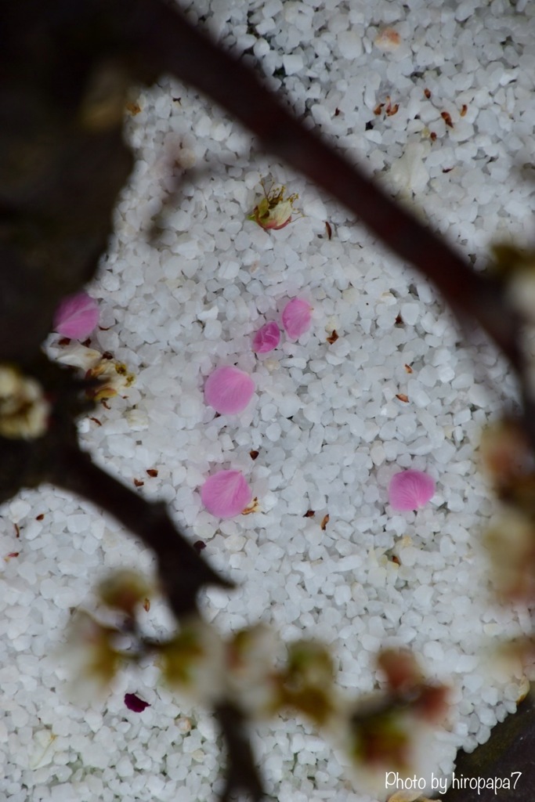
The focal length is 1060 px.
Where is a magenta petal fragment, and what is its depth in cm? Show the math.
Position in the image: (225, 494)
Edge pixels: (202, 501), (248, 486)
Apparent size = √((248 - 202)² + (501 - 486)²) = 48 px
Actual size ≈ 1.3 cm
Depth = focal length × actual size / apparent size = 1060 × 1.3 / 48 = 28.7 cm
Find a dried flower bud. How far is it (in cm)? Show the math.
Position in the image: (255, 670)
Edge pixels: (252, 626), (258, 717)
Apparent size = √((258 - 252)² + (717 - 626)²) = 91 px
Actual size ≈ 1.3 cm
Depth = focal length × actual size / apparent size = 1060 × 1.3 / 91 = 15.1 cm
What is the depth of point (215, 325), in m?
0.284
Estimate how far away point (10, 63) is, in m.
0.145
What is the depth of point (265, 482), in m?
0.289
